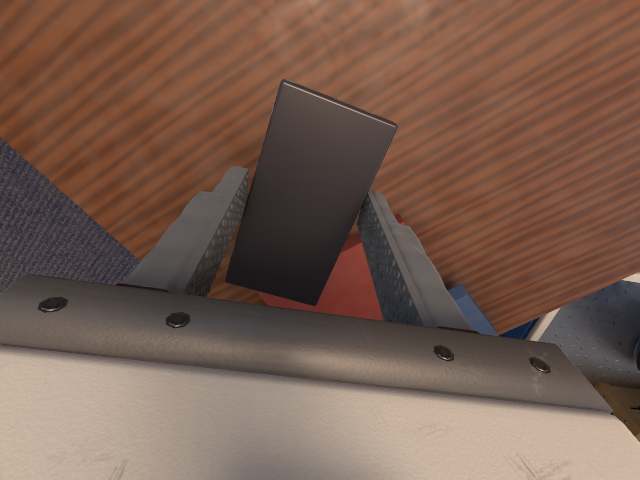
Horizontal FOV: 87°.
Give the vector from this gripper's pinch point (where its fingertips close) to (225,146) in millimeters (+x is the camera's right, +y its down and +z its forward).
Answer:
(-102, -84, 191)

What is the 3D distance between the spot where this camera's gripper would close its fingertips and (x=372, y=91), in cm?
22.7

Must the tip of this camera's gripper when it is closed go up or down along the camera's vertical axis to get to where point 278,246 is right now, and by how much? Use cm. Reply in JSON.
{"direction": "down", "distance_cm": 3.0}

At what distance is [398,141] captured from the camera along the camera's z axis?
0.402 meters

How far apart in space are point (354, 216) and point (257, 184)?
0.060 metres

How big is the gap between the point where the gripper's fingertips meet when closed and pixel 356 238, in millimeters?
252

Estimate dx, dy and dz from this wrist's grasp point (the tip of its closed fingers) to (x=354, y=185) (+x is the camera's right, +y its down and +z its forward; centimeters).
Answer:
(2.9, -0.5, -1.3)

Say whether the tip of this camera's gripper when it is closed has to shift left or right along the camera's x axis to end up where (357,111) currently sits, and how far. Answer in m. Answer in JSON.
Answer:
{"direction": "right", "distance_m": 0.028}

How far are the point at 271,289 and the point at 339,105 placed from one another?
0.403ft

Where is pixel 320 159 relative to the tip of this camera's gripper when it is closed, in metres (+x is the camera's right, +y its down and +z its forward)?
(0.009, -0.018, -0.021)

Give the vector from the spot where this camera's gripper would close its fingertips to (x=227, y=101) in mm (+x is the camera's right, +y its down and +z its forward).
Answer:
(-93, -127, 167)

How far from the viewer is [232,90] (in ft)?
1.210

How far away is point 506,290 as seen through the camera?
0.516 metres

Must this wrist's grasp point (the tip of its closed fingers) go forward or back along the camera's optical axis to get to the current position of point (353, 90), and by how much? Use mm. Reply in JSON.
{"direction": "forward", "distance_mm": 167}

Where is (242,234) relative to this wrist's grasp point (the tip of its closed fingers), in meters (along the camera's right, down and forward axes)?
(-0.038, 0.023, 0.000)

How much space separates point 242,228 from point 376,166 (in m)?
0.087

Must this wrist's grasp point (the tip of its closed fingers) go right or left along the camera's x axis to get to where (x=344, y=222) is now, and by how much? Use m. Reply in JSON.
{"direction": "right", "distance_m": 0.024}

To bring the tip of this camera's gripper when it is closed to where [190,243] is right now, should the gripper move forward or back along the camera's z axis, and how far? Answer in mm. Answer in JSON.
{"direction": "back", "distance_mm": 92}

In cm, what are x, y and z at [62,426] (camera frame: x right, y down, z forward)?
(-3.6, 2.6, 4.8)

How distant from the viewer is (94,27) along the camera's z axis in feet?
1.105
